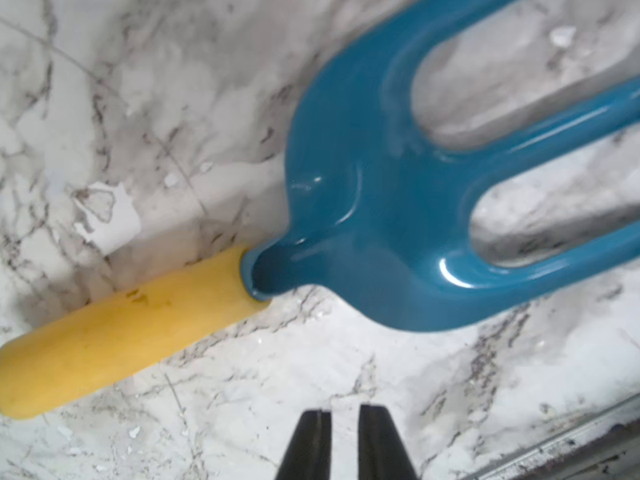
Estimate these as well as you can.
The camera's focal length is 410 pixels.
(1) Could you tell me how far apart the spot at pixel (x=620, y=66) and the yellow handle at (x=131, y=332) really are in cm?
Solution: distance from the spot at pixel (x=620, y=66) to the yellow handle at (x=131, y=332) is roughly 13.1 cm
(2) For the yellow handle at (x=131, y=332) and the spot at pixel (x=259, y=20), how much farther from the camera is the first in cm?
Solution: The range offset of the yellow handle at (x=131, y=332) beyond the spot at pixel (x=259, y=20) is 3.3 cm.
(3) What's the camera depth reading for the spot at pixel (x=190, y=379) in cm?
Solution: The image puts the spot at pixel (x=190, y=379) at a depth of 15.7 cm.
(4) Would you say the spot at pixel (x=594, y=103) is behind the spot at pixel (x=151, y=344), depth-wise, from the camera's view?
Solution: Nope.
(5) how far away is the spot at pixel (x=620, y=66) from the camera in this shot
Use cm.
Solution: The distance from the camera to the spot at pixel (x=620, y=66) is 7.8 cm.
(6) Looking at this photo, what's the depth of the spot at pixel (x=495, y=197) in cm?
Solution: By my estimate, the spot at pixel (x=495, y=197) is 9.8 cm from the camera.
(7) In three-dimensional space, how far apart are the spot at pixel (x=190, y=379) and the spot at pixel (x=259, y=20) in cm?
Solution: From the spot at pixel (x=190, y=379) to the spot at pixel (x=259, y=20) it is 12.1 cm.
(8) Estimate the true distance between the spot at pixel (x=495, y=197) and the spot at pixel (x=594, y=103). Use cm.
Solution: Going straight from the spot at pixel (x=495, y=197) to the spot at pixel (x=594, y=103) covers 2.7 cm.
